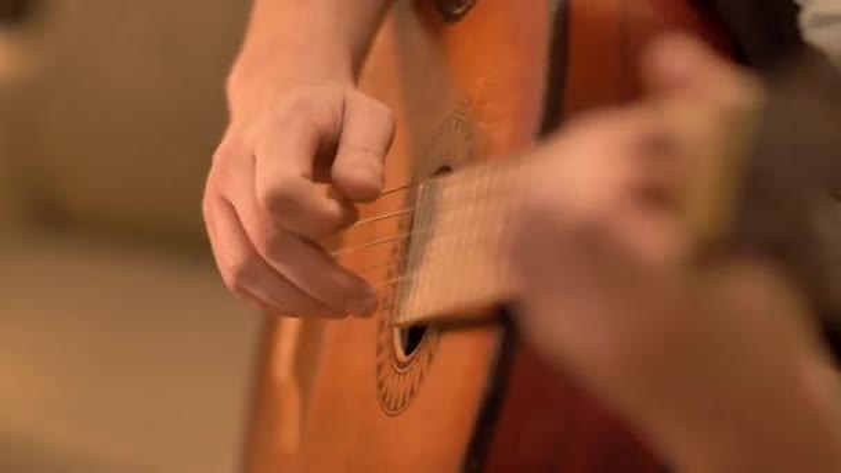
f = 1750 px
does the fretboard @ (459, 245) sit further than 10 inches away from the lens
Yes.
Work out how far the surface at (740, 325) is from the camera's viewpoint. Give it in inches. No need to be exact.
About 20 inches.
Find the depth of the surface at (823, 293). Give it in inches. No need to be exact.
About 21 inches.
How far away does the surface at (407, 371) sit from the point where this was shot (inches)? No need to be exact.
About 31 inches.
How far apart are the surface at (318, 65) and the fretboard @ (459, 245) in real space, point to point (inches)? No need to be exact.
About 9 inches.
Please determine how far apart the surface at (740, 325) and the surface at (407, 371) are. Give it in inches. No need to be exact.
About 11 inches.
